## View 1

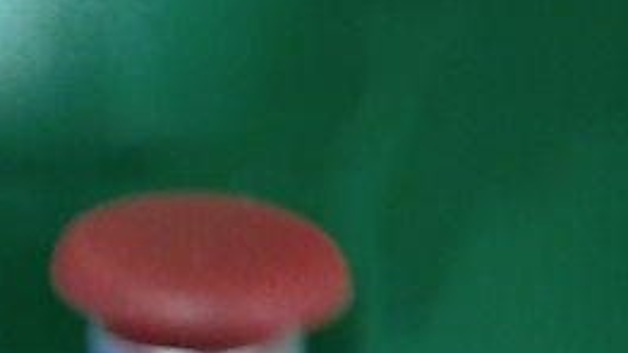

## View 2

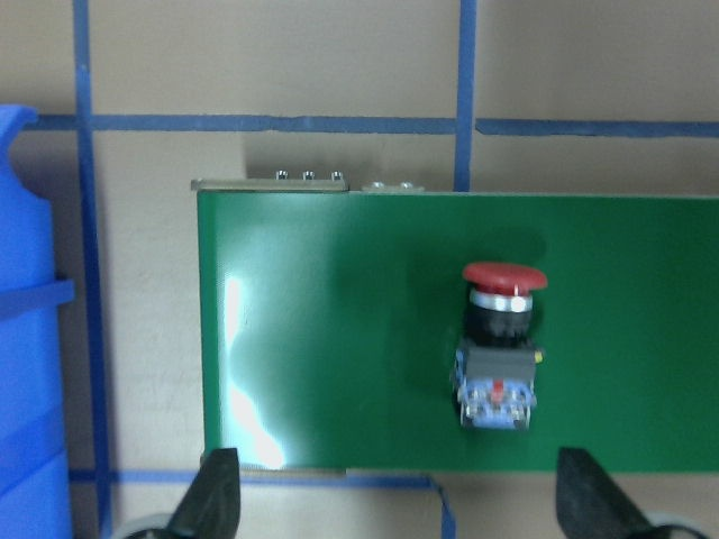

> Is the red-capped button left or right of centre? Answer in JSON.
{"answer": "right"}
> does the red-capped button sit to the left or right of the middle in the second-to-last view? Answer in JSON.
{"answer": "left"}
